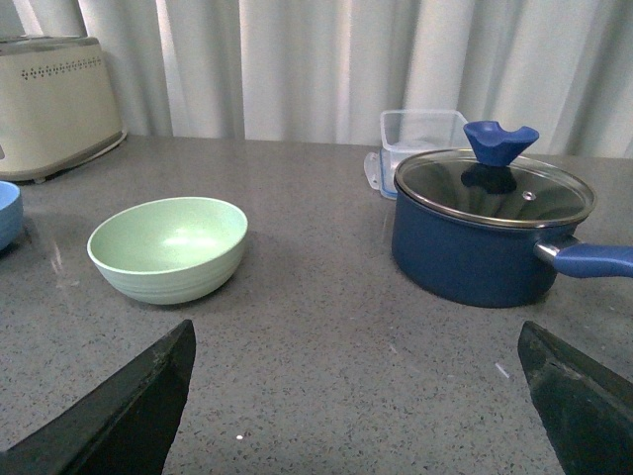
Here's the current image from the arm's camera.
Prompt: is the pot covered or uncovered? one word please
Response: covered

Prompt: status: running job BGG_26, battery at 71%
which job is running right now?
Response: BGG_26

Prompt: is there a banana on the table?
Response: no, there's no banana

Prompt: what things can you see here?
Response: a pale green bowl, a dark blue pot with a glass lid, a clear plastic container, part of a blue bowl or cup, a cream-coloured appliance and a white curtain.

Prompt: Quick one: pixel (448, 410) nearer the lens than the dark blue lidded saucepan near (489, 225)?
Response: Yes.

